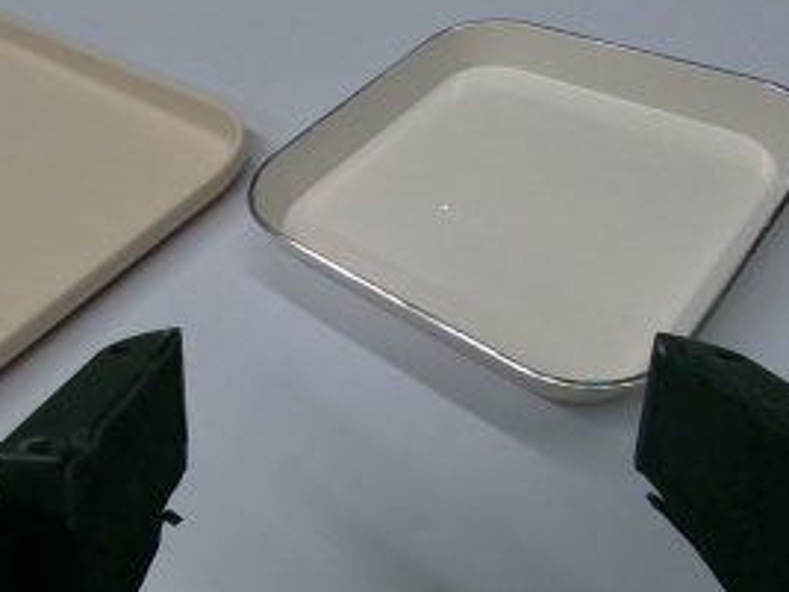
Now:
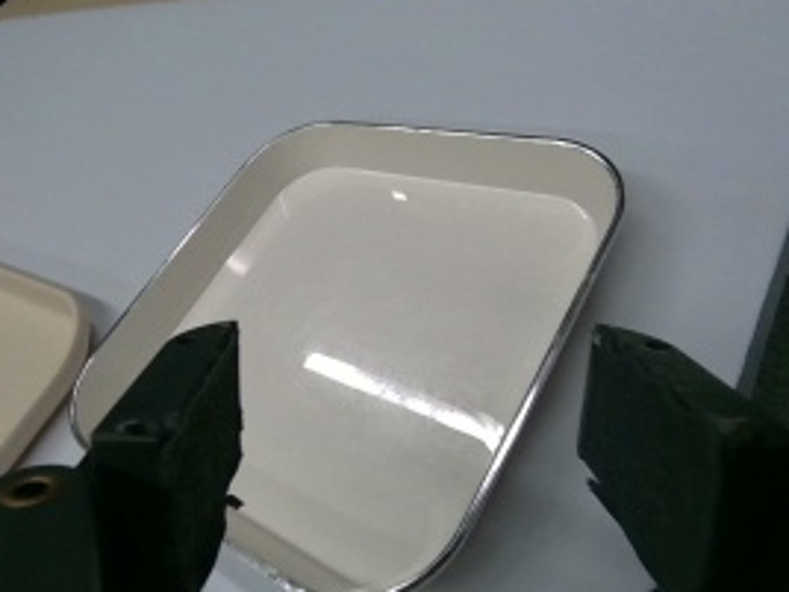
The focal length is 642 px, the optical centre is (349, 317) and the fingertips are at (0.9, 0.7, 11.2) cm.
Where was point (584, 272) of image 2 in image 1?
[755, 213]
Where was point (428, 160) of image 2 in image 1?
[614, 79]
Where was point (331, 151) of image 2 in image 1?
[512, 50]
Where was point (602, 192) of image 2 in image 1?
out of view
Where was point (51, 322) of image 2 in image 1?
[198, 134]
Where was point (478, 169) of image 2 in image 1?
[665, 97]
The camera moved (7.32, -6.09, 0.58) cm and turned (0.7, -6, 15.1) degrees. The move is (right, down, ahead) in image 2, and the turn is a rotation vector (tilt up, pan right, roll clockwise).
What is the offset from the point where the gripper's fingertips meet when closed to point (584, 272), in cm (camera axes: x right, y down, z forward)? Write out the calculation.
In image 1: (755, 213)
Lens distortion: small
Corrected for the turn = (755, 213) rotated by (-0.7, 6, -15.1) degrees = (809, 95)
Parallax in x = 809 - 584 = 225 px
Pixels from centre = 809 - 349 = 460 px
Depth = (focal length × move right - pixels from centre × move ahead) / parallax = (642 × 7.32 - 460 × 0.58) / 225 = (4699.44 - 266.8) / 225 = 4432.64 / 225 = 19.7 cm
Right of the camera = (x - centre x) × depth / focal length = (584 - 349) × 19.7 / 642 = 7.2 cm
Down from the camera = (y - centre y) × depth / focal length = (272 - 317) × 19.7 / 642 = -1.4 cm
From the fingertips = (right, down, depth) - fingertips = (7.2, -1.4, 19.7) - (0.9, 0.7, 11.2) = (6.3, -2.1, 8.5) cm
Would the fingertips close on that exact spot? no
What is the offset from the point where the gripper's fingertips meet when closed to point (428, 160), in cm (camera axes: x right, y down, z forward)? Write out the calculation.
In image 1: (614, 79)
Lens distortion: small
Corrected for the turn = (614, 79) rotated by (-0.7, 6, -15.1) degrees = (619, 5)
Parallax in x = 619 - 428 = 191 px
Pixels from centre = 619 - 349 = 270 px
Depth = (focal length × move right - pixels from centre × move ahead) / parallax = (642 × 7.32 - 270 × 0.58) / 191 = (4699.44 - 156.6) / 191 = 4542.84 / 191 = 23.8 cm
Right of the camera = (x - centre x) × depth / focal length = (428 - 349) × 23.8 / 642 = 2.9 cm
Down from the camera = (y - centre y) × depth / focal length = (160 - 317) × 23.8 / 642 = -5.8 cm
From the fingertips = (right, down, depth) - fingertips = (2.9, -5.8, 23.8) - (0.9, 0.7, 11.2) = (2.0, -6.5, 12.6) cm
Would the fingertips close on that exact spot? no
